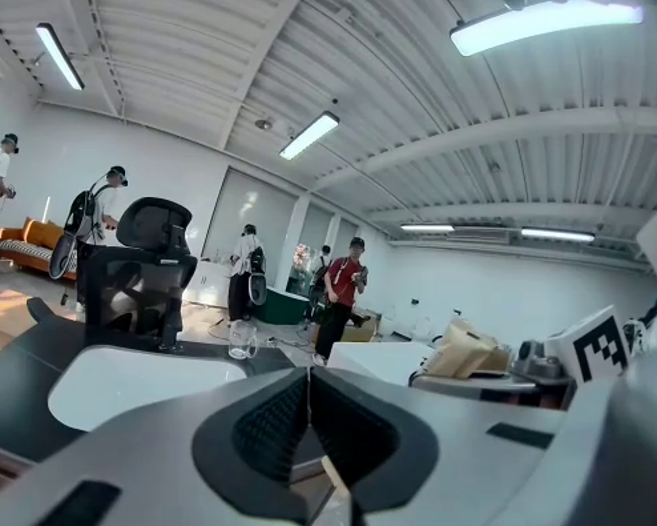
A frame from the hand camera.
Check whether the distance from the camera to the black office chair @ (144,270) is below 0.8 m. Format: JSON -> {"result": true}
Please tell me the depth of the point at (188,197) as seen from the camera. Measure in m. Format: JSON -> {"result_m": 2.822}
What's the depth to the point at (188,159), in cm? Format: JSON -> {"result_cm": 272.1}
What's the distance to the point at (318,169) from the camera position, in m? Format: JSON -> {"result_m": 3.550}
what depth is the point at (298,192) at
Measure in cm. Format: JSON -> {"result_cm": 411.0}
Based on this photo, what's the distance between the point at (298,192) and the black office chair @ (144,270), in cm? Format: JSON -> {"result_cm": 391.2}
